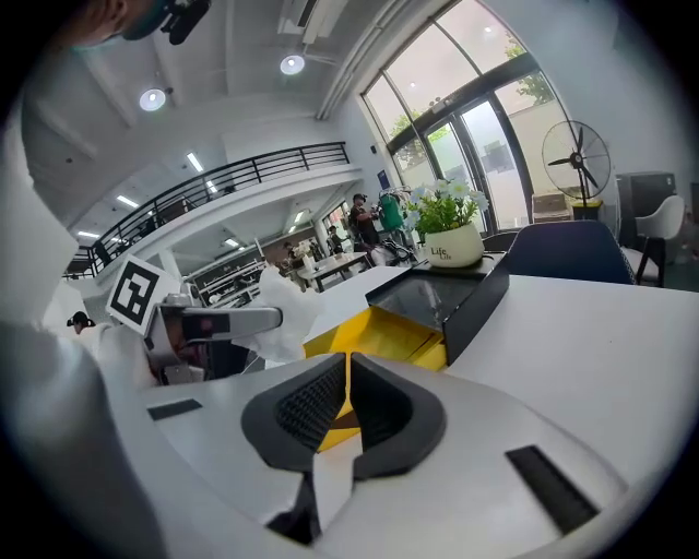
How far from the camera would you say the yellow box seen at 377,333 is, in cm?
Roughly 32.9 cm.
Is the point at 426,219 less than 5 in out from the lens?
No.
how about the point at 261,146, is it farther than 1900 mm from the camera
Yes.
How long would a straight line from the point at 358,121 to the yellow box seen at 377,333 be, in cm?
Roughly 509.3 cm.
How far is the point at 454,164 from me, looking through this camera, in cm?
Roughly 245.7 cm.
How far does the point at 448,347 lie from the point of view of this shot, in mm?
Roughly 183 mm.
